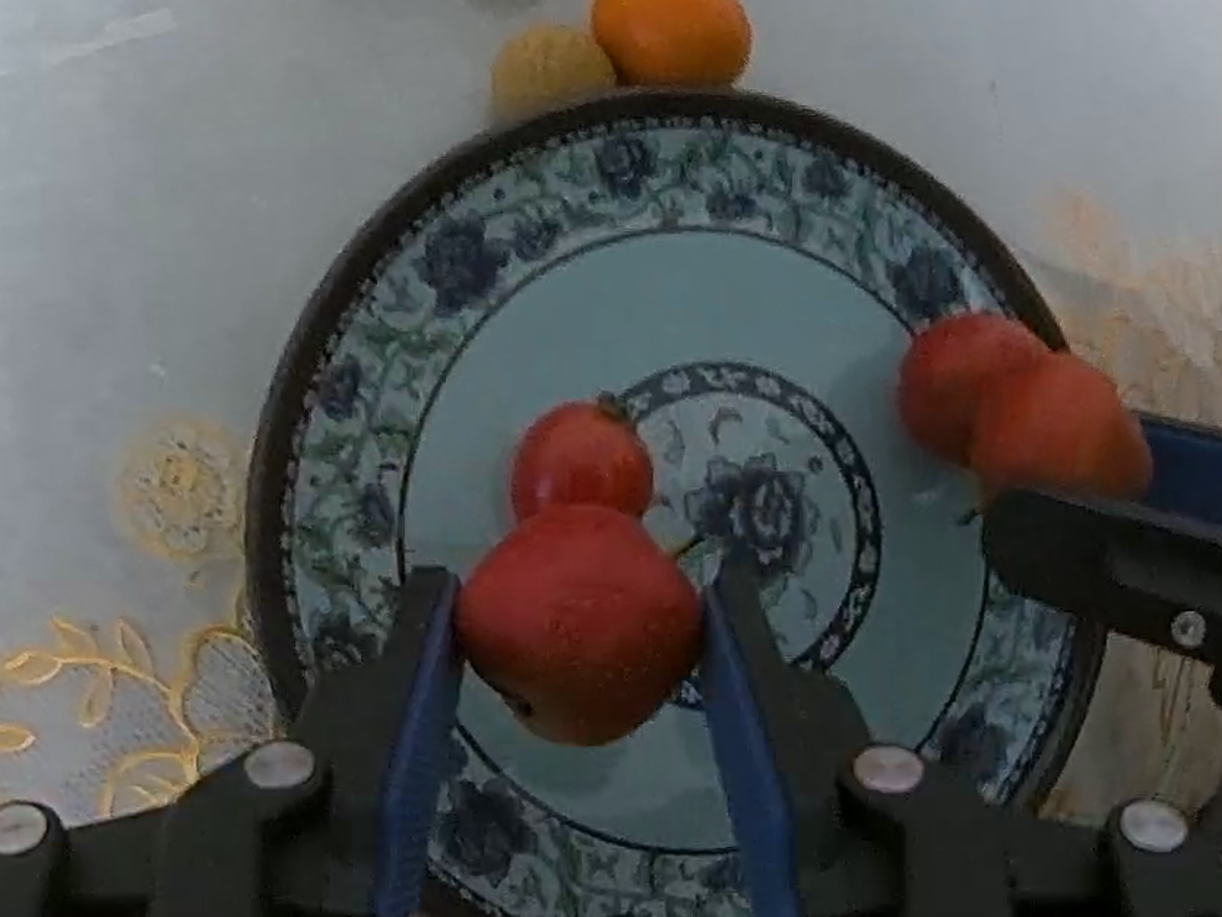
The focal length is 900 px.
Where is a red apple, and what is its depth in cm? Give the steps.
Pixel: (573, 619)
Edges: (501, 542), (661, 703)
Size in the image = sqrt((661 - 501)**2 + (703 - 542)**2) = 227 px
True size ~ 2.9 cm
Distance from the camera = focal length * true size / size in the image = 900 * 2.9 / 227 = 11.5 cm
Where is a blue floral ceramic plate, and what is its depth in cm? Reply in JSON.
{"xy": [727, 262], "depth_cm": 18.3}
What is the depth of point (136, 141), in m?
0.169
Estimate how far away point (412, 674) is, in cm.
9.4
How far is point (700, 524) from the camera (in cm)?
16.9
